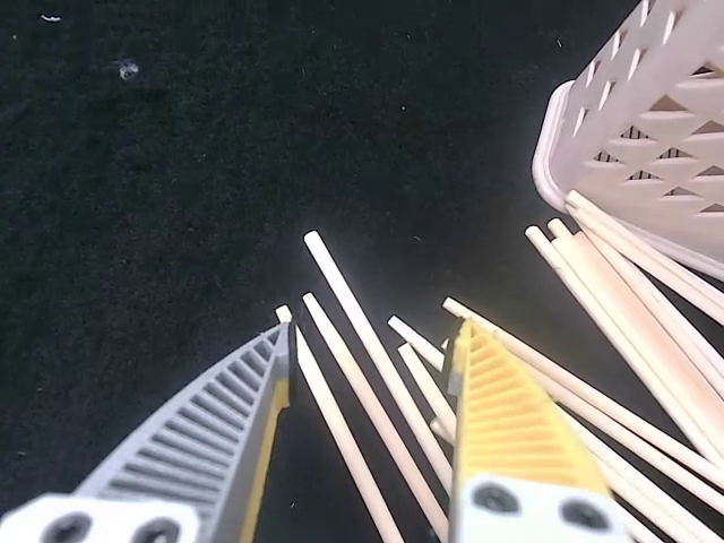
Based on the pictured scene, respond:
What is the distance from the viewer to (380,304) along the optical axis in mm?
189

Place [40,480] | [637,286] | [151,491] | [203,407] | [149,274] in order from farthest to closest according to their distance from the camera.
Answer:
[637,286]
[149,274]
[40,480]
[203,407]
[151,491]

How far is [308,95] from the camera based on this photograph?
21.4 centimetres

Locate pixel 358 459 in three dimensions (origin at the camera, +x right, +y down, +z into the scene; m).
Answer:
(0.003, 0.064, 0.170)

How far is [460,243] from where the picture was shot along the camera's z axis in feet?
0.667

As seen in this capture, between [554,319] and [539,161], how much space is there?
69 mm

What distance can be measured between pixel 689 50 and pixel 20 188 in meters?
0.217

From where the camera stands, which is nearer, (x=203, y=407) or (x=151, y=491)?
(x=151, y=491)

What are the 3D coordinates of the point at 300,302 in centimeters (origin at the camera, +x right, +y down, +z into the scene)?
(-1.7, 1.4, 18.4)

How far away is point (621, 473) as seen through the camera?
0.176 metres

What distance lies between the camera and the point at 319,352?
180mm

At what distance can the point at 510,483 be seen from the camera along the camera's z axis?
0.079m

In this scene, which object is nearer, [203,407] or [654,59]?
[203,407]

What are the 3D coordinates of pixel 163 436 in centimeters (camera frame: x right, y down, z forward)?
(-3.2, 3.0, 9.0)

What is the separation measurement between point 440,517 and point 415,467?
0.66 inches

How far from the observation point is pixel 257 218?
0.628ft

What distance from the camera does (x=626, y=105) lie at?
6.74 inches

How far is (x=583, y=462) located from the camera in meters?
0.087

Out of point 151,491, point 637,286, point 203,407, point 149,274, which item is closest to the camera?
point 151,491

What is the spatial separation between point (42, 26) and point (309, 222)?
131 mm

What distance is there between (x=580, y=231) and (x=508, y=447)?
14.4 cm

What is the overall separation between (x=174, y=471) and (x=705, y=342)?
8.00 inches

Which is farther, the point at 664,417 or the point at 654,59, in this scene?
the point at 664,417
